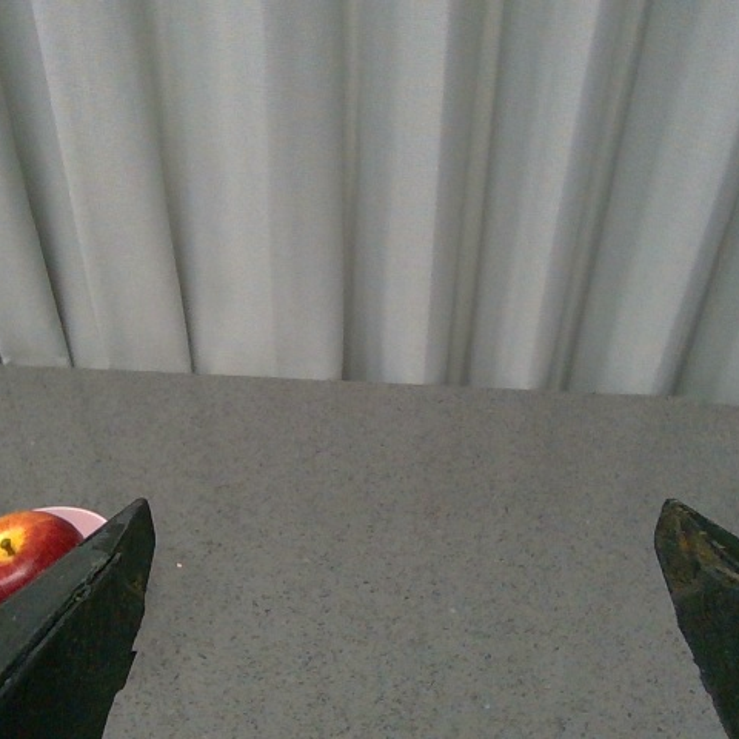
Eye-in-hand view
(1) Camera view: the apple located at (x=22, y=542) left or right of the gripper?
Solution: Left
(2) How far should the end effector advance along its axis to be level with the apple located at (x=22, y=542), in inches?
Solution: 7.7 in
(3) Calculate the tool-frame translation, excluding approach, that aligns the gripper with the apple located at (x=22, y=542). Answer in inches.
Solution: 8.1 in left, 8.0 in down
